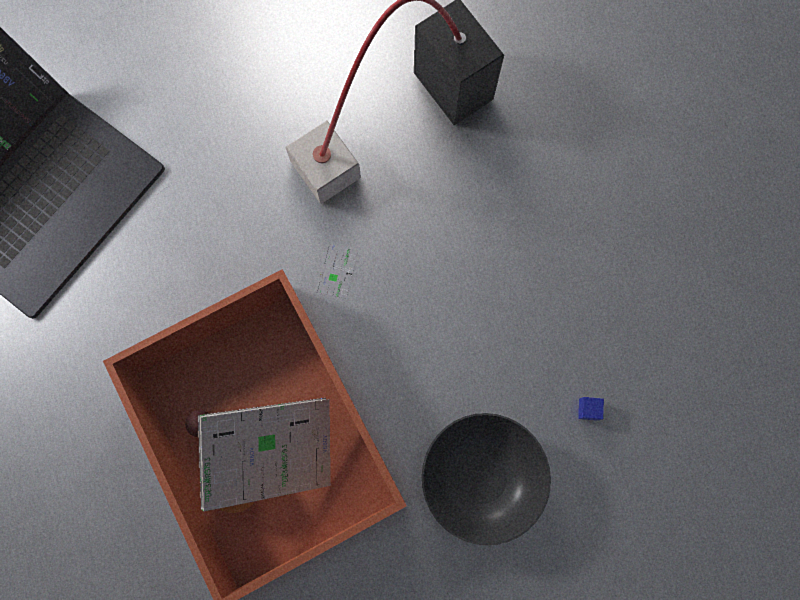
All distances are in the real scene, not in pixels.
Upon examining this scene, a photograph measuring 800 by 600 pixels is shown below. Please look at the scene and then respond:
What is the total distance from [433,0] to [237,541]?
861mm

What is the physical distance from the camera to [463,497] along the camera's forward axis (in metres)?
1.305

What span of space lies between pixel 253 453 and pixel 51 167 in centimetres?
62.2

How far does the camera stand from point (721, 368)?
1.353 metres

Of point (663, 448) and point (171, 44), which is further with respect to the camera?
point (171, 44)

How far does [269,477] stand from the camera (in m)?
1.240

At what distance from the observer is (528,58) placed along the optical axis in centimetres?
147.2

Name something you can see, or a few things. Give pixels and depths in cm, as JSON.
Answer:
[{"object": "book", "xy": [263, 452], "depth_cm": 123.1}, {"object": "bowl", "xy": [486, 479], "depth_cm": 131.1}]

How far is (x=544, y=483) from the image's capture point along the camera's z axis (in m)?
1.262

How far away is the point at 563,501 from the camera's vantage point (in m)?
1.308

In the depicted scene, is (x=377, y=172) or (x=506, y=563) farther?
(x=377, y=172)

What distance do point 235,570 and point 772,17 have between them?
52.24 inches

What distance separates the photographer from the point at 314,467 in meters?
1.278

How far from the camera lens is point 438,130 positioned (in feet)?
4.732

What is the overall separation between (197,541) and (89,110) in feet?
2.500

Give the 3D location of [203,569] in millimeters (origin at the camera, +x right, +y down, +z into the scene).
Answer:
(-278, 382, 1171)

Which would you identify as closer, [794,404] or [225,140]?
[794,404]

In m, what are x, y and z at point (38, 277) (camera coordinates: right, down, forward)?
(-0.601, -0.037, 1.374)
